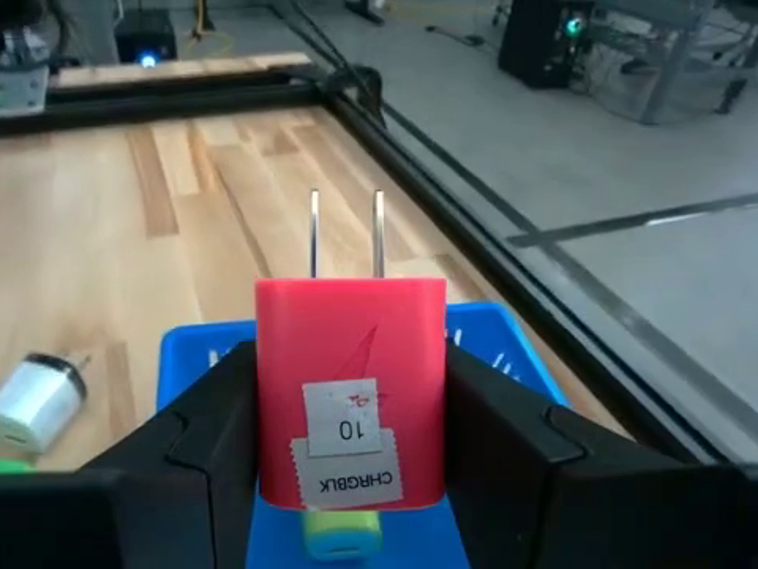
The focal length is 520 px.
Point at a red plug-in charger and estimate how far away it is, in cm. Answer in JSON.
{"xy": [351, 331], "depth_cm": 8.5}
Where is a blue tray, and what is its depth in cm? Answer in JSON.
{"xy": [422, 542], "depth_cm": 20.8}
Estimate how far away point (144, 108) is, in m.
0.510
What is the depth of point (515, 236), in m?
1.865
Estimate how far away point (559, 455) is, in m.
0.060
